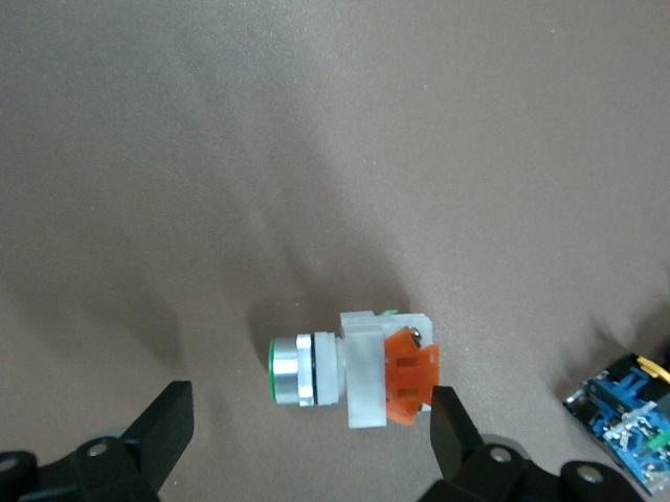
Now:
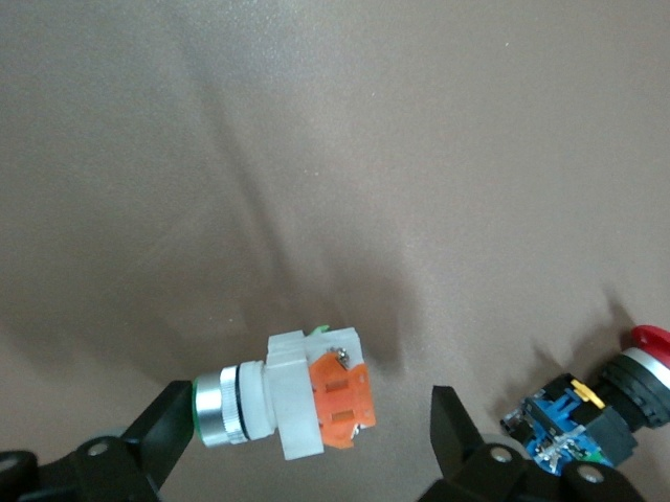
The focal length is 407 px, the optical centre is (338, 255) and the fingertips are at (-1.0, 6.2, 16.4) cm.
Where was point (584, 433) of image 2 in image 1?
[655, 410]
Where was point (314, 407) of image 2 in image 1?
[384, 381]
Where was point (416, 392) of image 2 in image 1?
[476, 373]
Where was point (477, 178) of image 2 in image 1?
[529, 161]
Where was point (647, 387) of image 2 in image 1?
out of view
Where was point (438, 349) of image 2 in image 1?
[496, 330]
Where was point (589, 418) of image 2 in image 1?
[660, 394]
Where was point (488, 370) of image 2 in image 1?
[548, 351]
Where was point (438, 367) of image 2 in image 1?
[497, 348]
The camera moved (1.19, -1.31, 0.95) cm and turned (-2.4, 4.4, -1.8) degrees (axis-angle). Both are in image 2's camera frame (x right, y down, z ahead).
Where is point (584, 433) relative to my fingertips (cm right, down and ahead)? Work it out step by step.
Match in image 1: (655, 410)
Lens distortion: small
With the camera's turn undone = (655, 410) rotated by (2.4, -4.4, 1.8) degrees = (599, 392)
Parallax in y = 392 - 433 = -41 px
Pixels from centre = 392 - 255 = 137 px
Depth = (focal length × move down - pixels from centre × move ahead) / parallax = (407 × (-1.31) - 137 × 0.95) / (-41) = (-533.17 - 130.15) / (-41) = -663.32 / (-41) = 16.2 cm
Right of the camera ≈ 9.9 cm
Down from the camera ≈ 7.2 cm
From the fingertips = (right, down, depth) - fingertips = (9.9, 7.2, 16.2) - (-1.0, 6.2, 16.4) = (10.9, 1.0, -0.2) cm
Would the fingertips close on that exact spot? no
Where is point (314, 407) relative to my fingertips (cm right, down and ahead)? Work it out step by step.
Match in image 1: (384, 381)
Lens distortion: small
With the camera's turn undone = (384, 381) rotated by (2.4, -4.4, 1.8) degrees = (349, 363)
Parallax in y = 363 - 407 = -44 px
Pixels from centre = 363 - 255 = 108 px
Depth = (focal length × move down - pixels from centre × move ahead) / parallax = (407 × (-1.31) - 108 × 0.95) / (-44) = (-533.17 - 102.6) / (-44) = -635.77 / (-44) = 14.4 cm
Right of the camera = (x - centre x) × depth / focal length = (314 - 338) × 14.4 / 407 = -0.8 cm
Down from the camera = (y - centre y) × depth / focal length = (407 - 255) × 14.4 / 407 = 5.4 cm
From the fingertips = (right, down, depth) - fingertips = (-0.8, 5.4, 14.4) - (-1.0, 6.2, 16.4) = (0.2, -0.8, -2.0) cm
Would the fingertips close on that exact spot? yes
